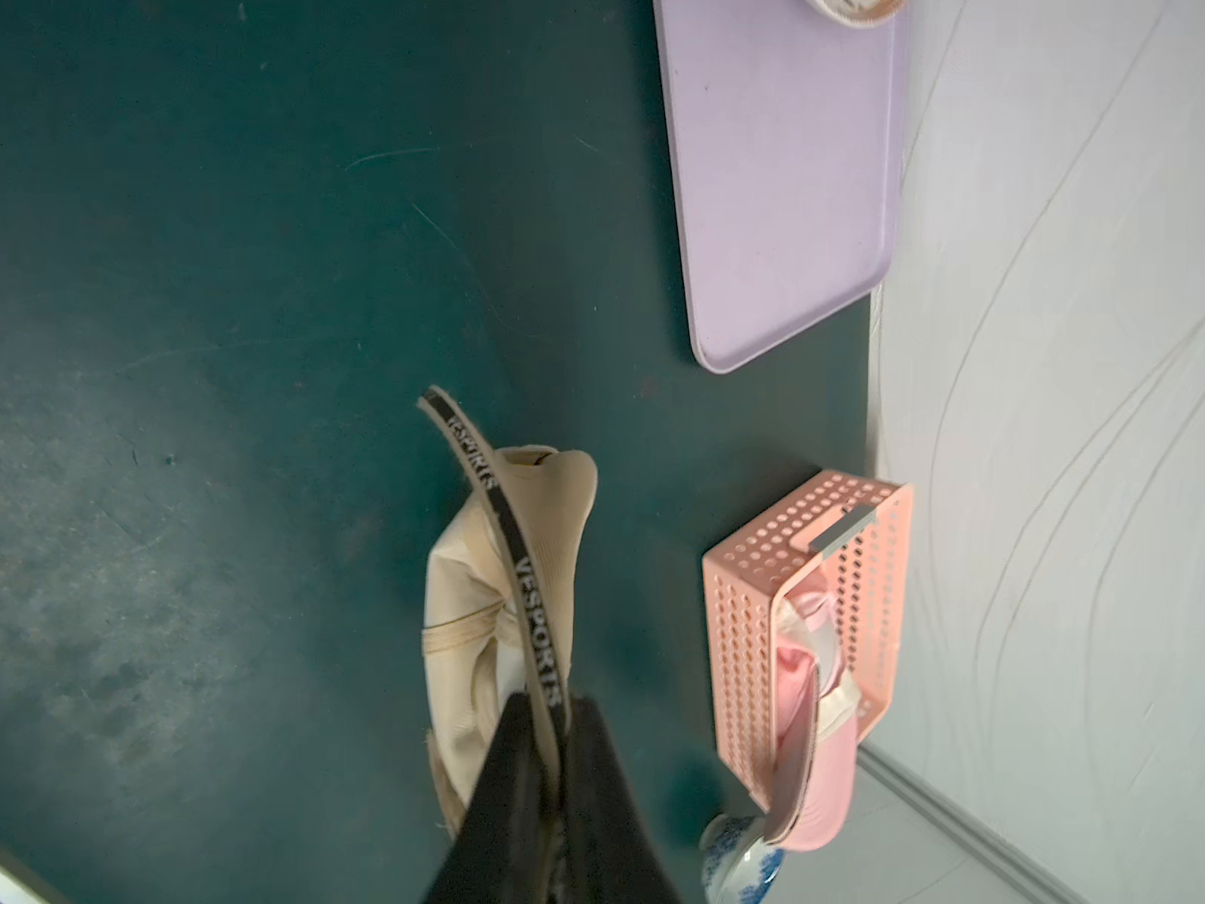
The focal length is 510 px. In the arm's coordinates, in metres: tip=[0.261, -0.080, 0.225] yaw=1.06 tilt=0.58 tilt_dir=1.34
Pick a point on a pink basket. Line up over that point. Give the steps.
Pink basket: at (840, 522)
Where the gripper would land: (337, 424)
Gap right in the picture ≈ 0.381 m
Gap up in the picture ≈ -0.126 m
Picture right, in the arm's axes = (cos(yaw), sin(yaw)) = (cos(1.06), sin(1.06)) = (0.489, 0.872)
Picture up, in the arm's axes = (-sin(yaw), cos(yaw)) = (-0.872, 0.489)
Move = gap right · picture right + gap up · picture up = 0.381 · (0.489, 0.872) + (-0.126) · (-0.872, 0.489) = (0.296, 0.271) m
Goal = tip + move = (0.261, -0.080) + (0.296, 0.271) = (0.557, 0.191) m
Distance to move = √(0.296² + 0.271²) = 0.401 m
Already lined up (within 0.02 m)? 0.401 ≥ 0.02, so no
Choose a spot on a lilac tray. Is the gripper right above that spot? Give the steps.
Lilac tray: at (784, 86)
Where the gripper would land: (337, 424)
Gap right in the picture ≈ 0.330 m
Gap up in the picture ≈ 0.189 m
Picture right, in the arm's axes = (cos(yaw), sin(yaw)) = (cos(1.06), sin(1.06)) = (0.489, 0.872)
Picture up, in the arm's axes = (-sin(yaw), cos(yaw)) = (-0.872, 0.489)
Move = gap right · picture right + gap up · picture up = 0.330 · (0.489, 0.872) + 0.189 · (-0.872, 0.489) = (-0.003, 0.380) m
Goal = tip + move = (0.261, -0.080) + (-0.003, 0.380) = (0.258, 0.300) m
Distance to move = √((-0.003)² + 0.380²) = 0.380 m
Lined up (within 0.02 m)? 0.380 ≥ 0.02, so no
